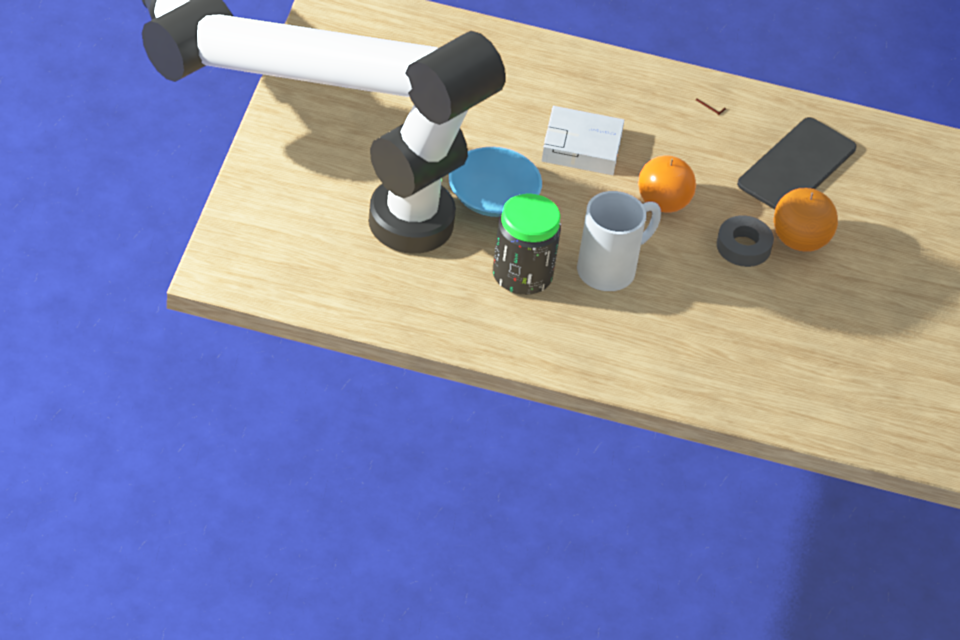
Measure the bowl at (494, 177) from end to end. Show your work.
Real size: about 9.8 cm
Edges: (458, 198), (528, 159)
Apparent size = sqrt((528 - 458)^2 + (198 - 159)^2) = 80 px
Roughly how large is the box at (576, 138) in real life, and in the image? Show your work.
Real size: about 8.7 cm
Edges: (547, 133), (618, 147)
Apparent size = sqrt((618 - 547)^2 + (147 - 133)^2) = 72 px
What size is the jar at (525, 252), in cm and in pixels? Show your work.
Real size: about 11.6 cm
Edges: (519, 293), (535, 194)
Apparent size = sqrt((535 - 519)^2 + (293 - 194)^2) = 100 px
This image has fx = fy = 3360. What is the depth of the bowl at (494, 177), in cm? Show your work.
Depth = focal length * real size / apparent size = 3360 * 9.8 / 80 = 411.6 cm
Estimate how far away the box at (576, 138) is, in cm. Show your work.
Depth = focal length * real size / apparent size = 3360 * 8.7 / 72 = 406.0 cm
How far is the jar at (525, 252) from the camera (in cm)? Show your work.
Depth = focal length * real size / apparent size = 3360 * 11.6 / 100 = 389.8 cm
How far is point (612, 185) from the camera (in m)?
3.997
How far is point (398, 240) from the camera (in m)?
3.872
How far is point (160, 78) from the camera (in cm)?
515.3
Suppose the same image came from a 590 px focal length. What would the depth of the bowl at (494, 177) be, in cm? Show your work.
Depth = focal length * real size / apparent size = 590 * 9.8 / 80 = 72.3 cm
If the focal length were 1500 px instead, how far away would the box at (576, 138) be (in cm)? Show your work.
Depth = focal length * real size / apparent size = 1500 * 8.7 / 72 = 181.2 cm
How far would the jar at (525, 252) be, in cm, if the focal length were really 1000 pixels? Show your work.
Depth = focal length * real size / apparent size = 1000 * 11.6 / 100 = 116.0 cm
